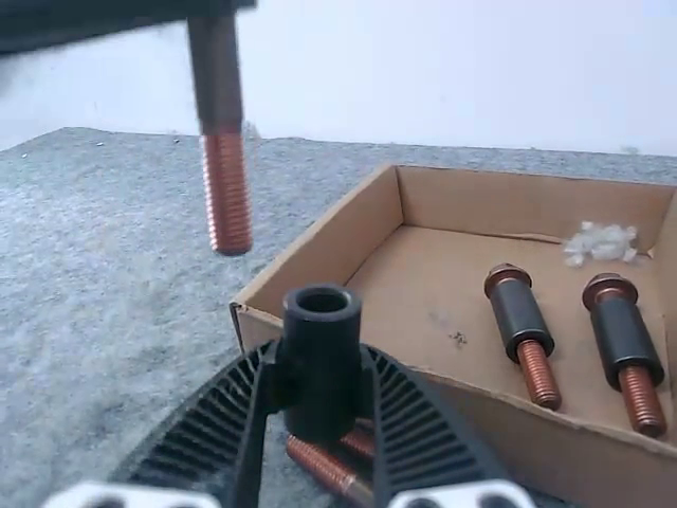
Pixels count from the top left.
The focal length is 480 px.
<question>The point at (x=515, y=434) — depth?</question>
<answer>5.3 inches</answer>
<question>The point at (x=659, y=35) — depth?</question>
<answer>13.0 inches</answer>
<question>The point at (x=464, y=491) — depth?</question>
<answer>2.9 inches</answer>
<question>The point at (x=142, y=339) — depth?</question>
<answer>9.2 inches</answer>
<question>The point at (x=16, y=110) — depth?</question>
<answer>27.7 inches</answer>
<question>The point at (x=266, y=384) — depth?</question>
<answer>4.3 inches</answer>
